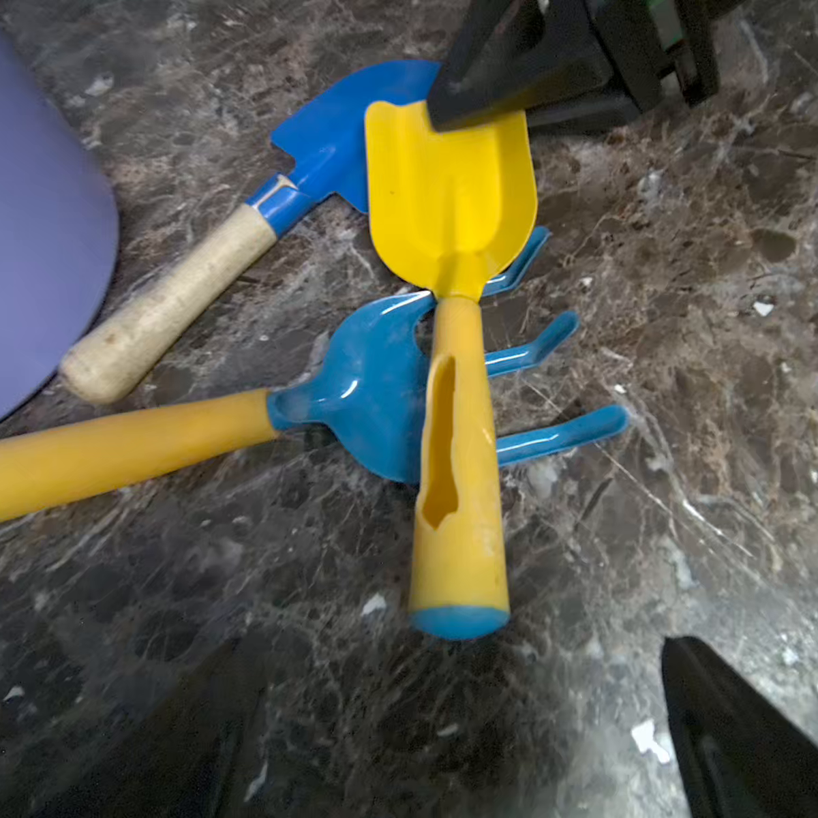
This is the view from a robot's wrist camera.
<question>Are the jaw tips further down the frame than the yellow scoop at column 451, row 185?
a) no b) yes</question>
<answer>b</answer>
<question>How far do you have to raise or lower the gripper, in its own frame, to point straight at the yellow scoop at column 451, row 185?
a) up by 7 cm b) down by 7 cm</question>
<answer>a</answer>
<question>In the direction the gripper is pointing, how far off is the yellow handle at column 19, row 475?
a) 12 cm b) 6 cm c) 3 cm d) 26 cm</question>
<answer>b</answer>
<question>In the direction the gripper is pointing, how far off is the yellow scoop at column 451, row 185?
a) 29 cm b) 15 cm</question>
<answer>b</answer>
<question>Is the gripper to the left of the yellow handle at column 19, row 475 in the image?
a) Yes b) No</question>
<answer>b</answer>
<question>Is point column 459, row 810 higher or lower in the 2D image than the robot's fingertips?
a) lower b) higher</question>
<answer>a</answer>
